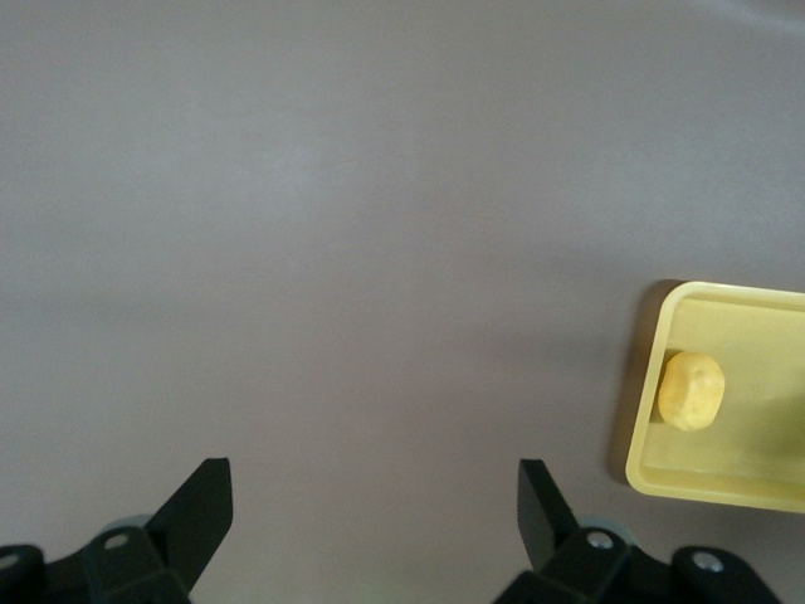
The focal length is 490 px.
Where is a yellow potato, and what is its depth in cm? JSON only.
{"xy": [692, 389], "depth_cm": 53.9}
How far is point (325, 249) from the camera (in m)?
0.570
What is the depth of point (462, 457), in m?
0.613
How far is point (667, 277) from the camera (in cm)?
55.8
